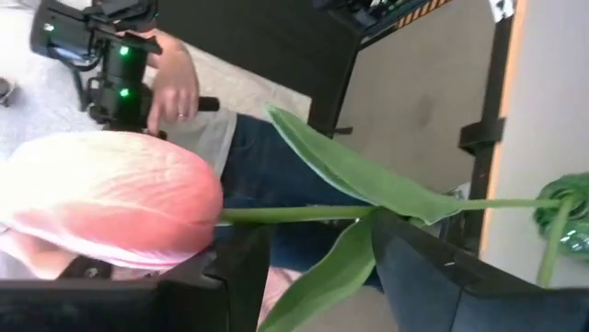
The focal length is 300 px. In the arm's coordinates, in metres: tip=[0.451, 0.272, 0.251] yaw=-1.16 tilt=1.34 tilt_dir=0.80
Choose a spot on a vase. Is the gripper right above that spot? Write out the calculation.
Vase: pixel (571, 207)
Going straight down, the gripper lands at: (324, 219)
Offset right in the image ≈ 0.034 m
Offset up in the image ≈ 0.052 m
Image right, in the arm's axes = (cos(yaw), sin(yaw)) = (cos(-1.16), sin(-1.16)) = (0.399, -0.917)
Image up, in the arm's axes = (-sin(yaw), cos(yaw)) = (0.917, 0.399)
Move = offset right * image right + offset up * image up = 0.034 * (0.399, -0.917) + 0.052 * (0.917, 0.399) = (0.061, -0.010) m
Goal = tip + move = (0.451, 0.272) + (0.061, -0.010) = (0.512, 0.262) m
Length of the move = sqrt(0.061^2 + (-0.010)^2) = 0.062 m
Lined up (within 0.02 m)? 0.062 >= 0.02, so no
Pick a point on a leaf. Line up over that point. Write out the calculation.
Leaf: pixel (322, 276)
Going straight down, the gripper lands at: (324, 219)
Offset right in the image ≈ -0.013 m
Offset up in the image ≈ -0.015 m
Image right, in the arm's axes = (cos(yaw), sin(yaw)) = (cos(-1.16), sin(-1.16)) = (0.399, -0.917)
Image up, in the arm's axes = (-sin(yaw), cos(yaw)) = (0.917, 0.399)
Move = offset right * image right + offset up * image up = -0.013 * (0.399, -0.917) + (-0.015) * (0.917, 0.399) = (-0.019, 0.006) m
Goal = tip + move = (0.451, 0.272) + (-0.019, 0.006) = (0.432, 0.278) m
Length of the move = sqrt((-0.019)^2 + 0.006^2) = 0.01992 m
Lined up before the move (within 0.02 m)? 0.01992 < 0.02, so yes
